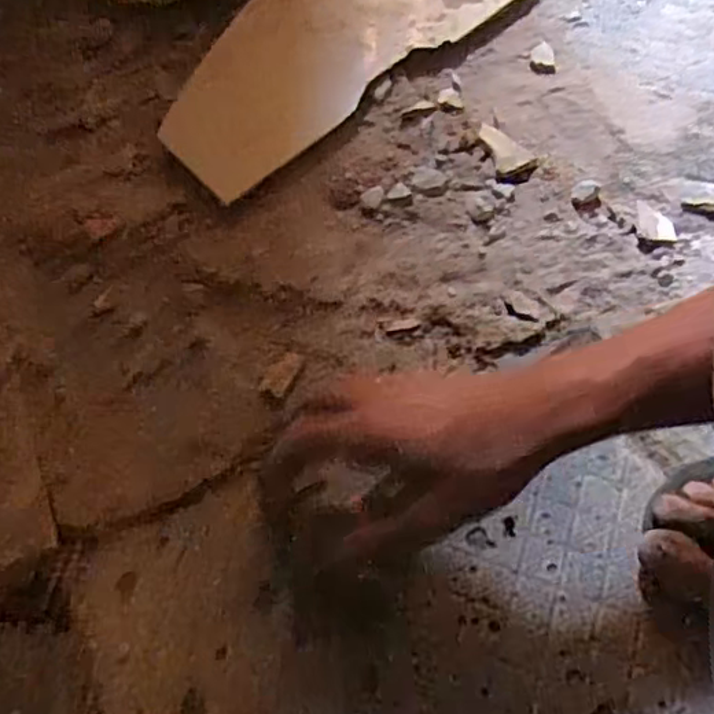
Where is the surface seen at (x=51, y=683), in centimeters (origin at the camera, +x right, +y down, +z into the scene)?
(-19.1, 19.9, 52.4)

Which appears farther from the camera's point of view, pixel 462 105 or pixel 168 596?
pixel 462 105

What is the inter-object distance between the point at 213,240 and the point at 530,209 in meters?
0.261

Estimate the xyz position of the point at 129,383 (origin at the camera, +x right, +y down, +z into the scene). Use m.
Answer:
(-0.171, 0.018, 0.596)

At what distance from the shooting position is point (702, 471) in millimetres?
536

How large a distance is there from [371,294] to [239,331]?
106mm

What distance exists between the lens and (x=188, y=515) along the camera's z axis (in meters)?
0.547

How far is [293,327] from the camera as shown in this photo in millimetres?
607

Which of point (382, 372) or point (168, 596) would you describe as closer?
point (168, 596)

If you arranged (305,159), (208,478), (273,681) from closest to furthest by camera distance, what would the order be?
1. (273,681)
2. (208,478)
3. (305,159)

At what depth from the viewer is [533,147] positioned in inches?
26.06

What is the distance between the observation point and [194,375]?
1.950 ft

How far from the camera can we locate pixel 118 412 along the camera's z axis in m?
0.589

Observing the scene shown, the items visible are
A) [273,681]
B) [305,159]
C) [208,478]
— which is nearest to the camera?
[273,681]

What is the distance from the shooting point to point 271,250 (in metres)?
0.624

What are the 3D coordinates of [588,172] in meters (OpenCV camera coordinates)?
(0.198, -0.159, 0.652)

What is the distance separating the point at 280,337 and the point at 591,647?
0.295 meters

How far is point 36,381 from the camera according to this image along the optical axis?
598 millimetres

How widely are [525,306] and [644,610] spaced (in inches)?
8.59

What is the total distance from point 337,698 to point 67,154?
1.566 feet

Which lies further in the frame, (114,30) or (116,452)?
(114,30)

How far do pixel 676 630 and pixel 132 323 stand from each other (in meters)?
0.431

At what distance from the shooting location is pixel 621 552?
1.757 ft
